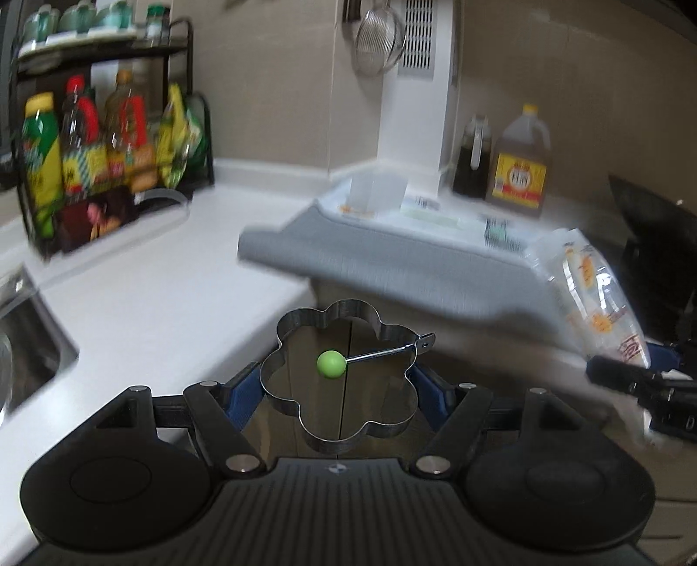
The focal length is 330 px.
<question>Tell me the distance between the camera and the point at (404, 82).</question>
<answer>Roughly 59.9 cm.</answer>
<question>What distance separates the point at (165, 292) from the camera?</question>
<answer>Roughly 32.0 cm.</answer>
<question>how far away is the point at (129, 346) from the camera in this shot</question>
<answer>Roughly 24.5 cm.</answer>
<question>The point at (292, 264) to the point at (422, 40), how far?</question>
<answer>Roughly 58.7 cm.</answer>
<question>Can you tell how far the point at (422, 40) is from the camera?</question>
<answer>Roughly 53.1 cm.</answer>
